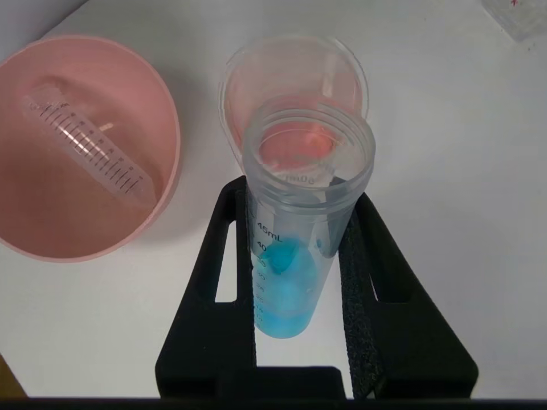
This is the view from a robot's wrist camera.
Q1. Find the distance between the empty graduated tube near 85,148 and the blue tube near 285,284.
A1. 19.8 cm

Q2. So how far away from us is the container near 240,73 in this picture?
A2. 20.6 cm

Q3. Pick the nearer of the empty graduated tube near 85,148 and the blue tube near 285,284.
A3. the blue tube

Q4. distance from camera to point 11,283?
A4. 31.1 cm

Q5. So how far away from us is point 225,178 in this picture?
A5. 30.7 cm

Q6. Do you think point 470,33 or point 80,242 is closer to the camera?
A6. point 80,242

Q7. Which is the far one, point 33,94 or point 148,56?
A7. point 148,56

